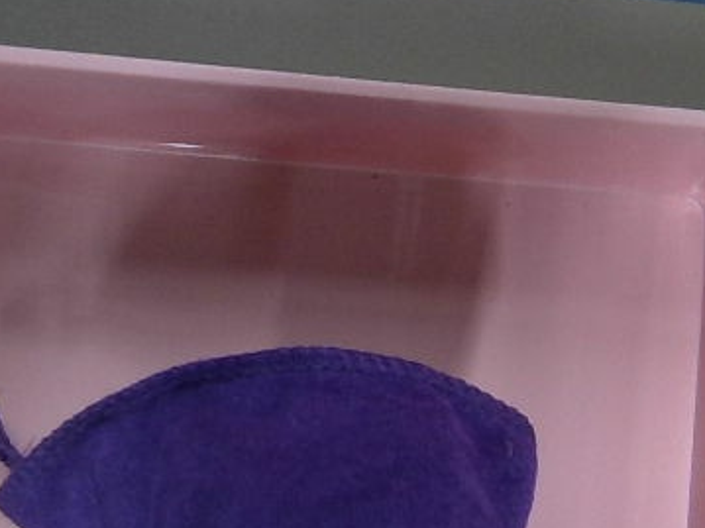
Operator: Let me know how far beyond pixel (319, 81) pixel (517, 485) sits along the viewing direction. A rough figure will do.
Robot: 2 inches
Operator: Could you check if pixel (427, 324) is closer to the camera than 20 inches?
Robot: yes
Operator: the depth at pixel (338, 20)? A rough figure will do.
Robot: 13 inches
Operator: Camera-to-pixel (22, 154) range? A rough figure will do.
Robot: 12 inches
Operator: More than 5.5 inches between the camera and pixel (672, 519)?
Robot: yes
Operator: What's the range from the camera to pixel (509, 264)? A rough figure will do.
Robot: 13 inches
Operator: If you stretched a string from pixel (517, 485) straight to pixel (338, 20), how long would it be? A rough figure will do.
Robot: 7 inches
